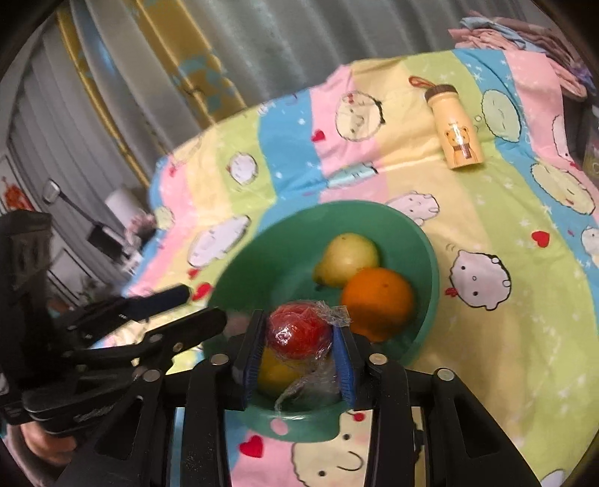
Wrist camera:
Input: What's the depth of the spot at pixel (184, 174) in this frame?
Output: around 548 mm
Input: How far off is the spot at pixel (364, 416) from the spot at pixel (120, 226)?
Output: around 1736 mm
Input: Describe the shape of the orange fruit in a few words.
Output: Round, like a ball
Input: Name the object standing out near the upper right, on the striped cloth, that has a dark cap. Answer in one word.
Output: Bottle
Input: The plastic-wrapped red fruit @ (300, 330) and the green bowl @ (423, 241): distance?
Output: around 109 mm
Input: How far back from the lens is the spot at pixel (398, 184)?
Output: around 329 mm
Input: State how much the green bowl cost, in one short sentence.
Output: The photo doesn't show what the bowl cost, so I can't tell.
